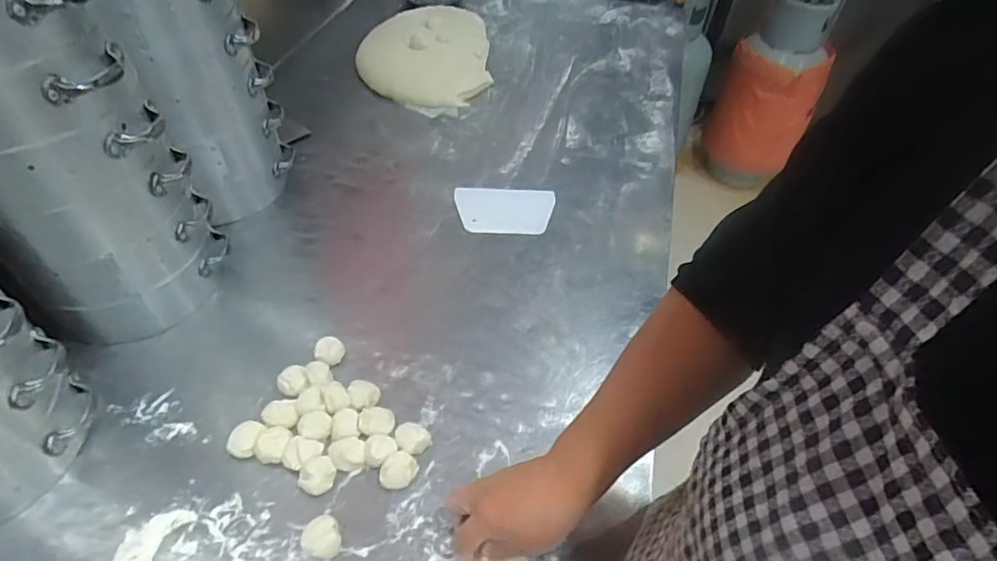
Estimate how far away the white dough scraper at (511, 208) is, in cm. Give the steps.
Endpoints: (454, 203), (554, 207)
Physical span: about 14.7 cm
Span in pixels = sqrt((554 - 454)^2 + (207 - 203)^2) = 100 px
Focal length: about 560 px
Distance from the camera = focal length * physical span / span in pixels = 560 * 14.7 / 100 = 82.3 cm
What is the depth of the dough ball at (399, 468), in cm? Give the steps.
Endpoints: (378, 470), (418, 470)
Physical span: about 3.9 cm
Span in pixels = 418 - 378 = 40 px
Distance from the camera = focal length * physical span / span in pixels = 560 * 3.9 / 40 = 54.6 cm
